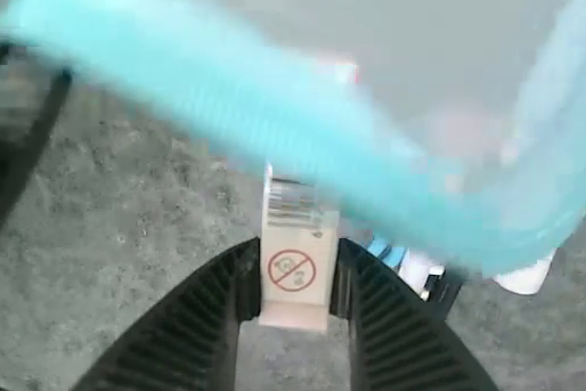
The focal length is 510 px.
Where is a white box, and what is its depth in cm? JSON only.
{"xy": [294, 300], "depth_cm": 12.1}
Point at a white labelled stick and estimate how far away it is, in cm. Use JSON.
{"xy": [294, 270], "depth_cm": 11.9}
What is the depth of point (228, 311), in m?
0.10
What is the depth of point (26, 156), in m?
0.10
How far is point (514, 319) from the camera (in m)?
0.23
